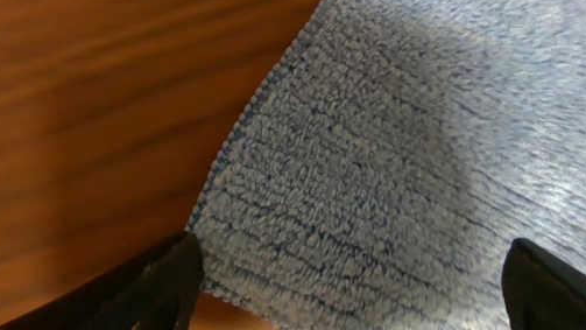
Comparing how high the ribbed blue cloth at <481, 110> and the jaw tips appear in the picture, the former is higher.
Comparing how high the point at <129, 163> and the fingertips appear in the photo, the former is higher.
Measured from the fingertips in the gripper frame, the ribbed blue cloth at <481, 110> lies 43mm to the right, 23mm up and 37mm forward.
